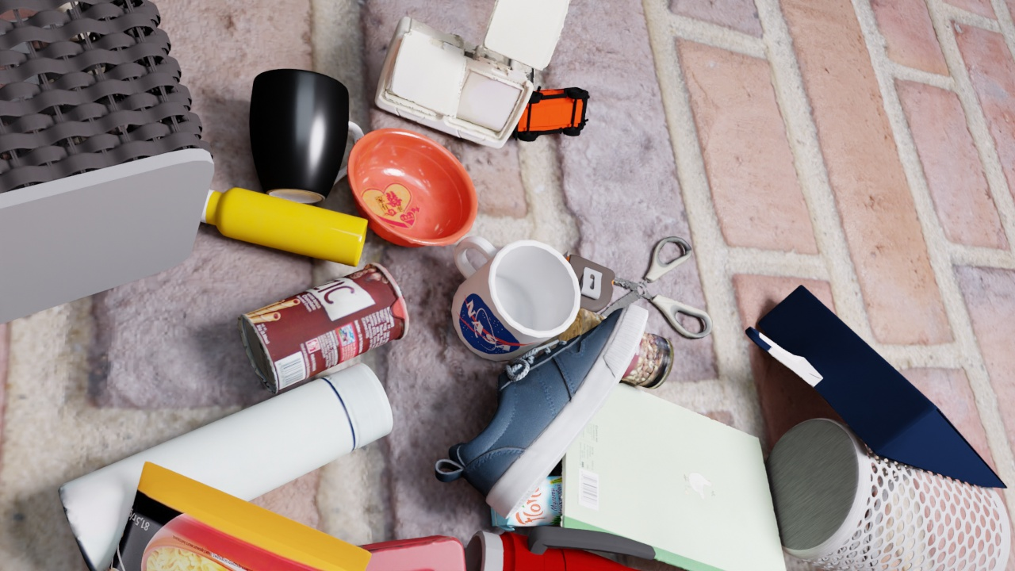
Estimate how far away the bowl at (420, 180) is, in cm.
68.5
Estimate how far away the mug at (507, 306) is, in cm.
67.9
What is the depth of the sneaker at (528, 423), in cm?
63.7
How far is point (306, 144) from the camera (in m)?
0.61
